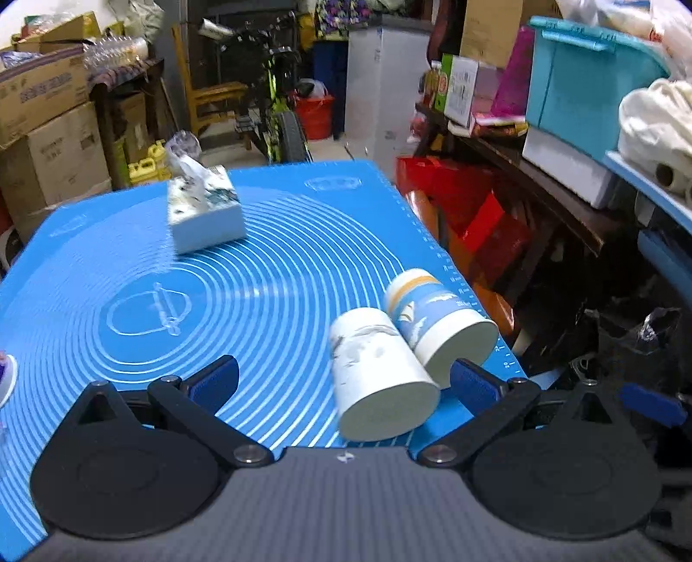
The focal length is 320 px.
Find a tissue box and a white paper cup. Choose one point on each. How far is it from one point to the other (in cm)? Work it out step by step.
Tissue box: pixel (198, 225), depth ≈ 33.0 cm
White paper cup: pixel (385, 393), depth ≈ 16.6 cm
Gap across the image ≈ 22.4 cm
Depth gap = 33.0 - 16.6 = 16.4 cm
Straight-line distance = sqrt(gap across the image^2 + depth gap^2) = sqrt(22.4^2 + 16.4^2) = 27.8 cm
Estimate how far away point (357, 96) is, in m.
1.46
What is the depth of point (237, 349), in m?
0.26
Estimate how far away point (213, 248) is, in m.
0.36
